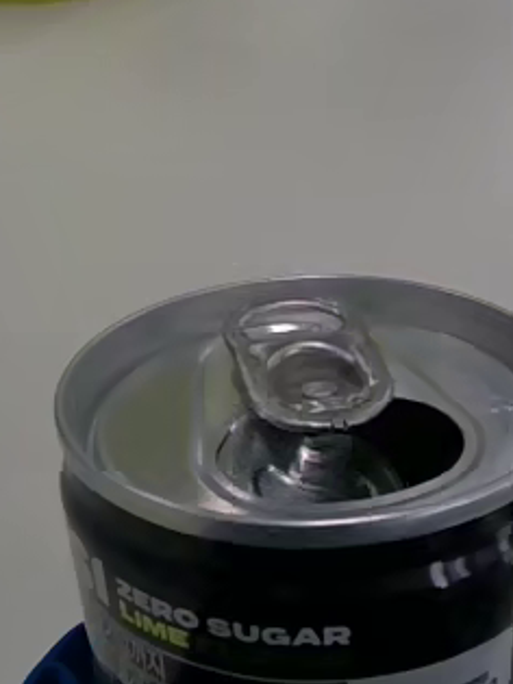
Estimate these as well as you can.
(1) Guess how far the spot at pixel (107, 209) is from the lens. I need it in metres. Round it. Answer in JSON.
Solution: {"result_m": 0.29}
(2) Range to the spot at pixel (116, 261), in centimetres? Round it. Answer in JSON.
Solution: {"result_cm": 27}
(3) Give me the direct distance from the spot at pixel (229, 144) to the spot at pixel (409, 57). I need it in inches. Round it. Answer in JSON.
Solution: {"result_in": 5}
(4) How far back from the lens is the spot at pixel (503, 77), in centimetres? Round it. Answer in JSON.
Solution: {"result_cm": 40}
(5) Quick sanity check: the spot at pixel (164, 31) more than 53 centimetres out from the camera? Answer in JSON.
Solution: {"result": false}
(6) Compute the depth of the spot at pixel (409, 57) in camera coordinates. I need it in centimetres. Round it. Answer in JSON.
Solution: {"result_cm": 41}
